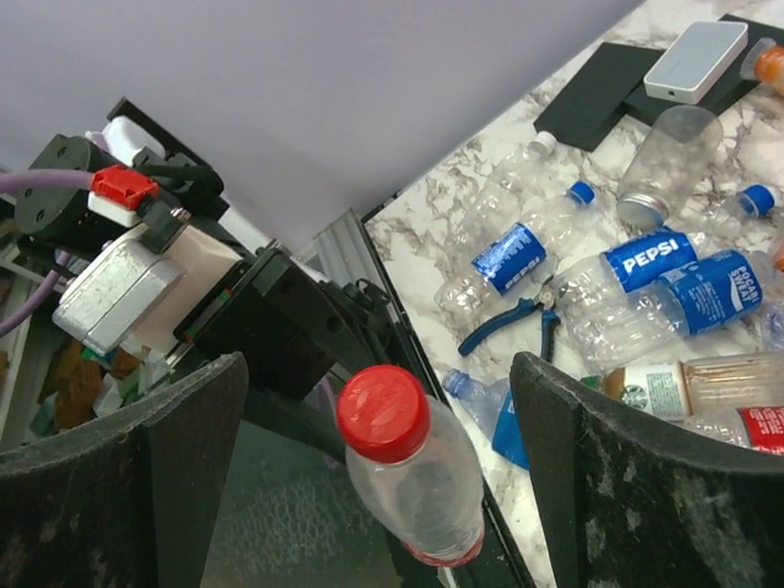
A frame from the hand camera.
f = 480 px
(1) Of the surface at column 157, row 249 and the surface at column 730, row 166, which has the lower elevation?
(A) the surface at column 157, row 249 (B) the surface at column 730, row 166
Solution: (B) the surface at column 730, row 166
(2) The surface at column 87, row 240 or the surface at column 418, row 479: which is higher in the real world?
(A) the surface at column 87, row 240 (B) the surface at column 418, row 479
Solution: (A) the surface at column 87, row 240
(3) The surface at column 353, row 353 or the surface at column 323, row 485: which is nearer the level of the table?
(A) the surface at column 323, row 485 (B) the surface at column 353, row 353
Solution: (A) the surface at column 323, row 485
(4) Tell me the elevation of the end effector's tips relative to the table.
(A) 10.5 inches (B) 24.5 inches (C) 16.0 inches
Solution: (C) 16.0 inches
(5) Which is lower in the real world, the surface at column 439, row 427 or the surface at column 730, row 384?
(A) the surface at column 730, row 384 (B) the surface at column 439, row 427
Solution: (A) the surface at column 730, row 384
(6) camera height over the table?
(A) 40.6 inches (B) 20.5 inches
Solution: (B) 20.5 inches
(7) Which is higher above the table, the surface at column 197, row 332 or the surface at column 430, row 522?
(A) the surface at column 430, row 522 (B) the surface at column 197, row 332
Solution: (B) the surface at column 197, row 332
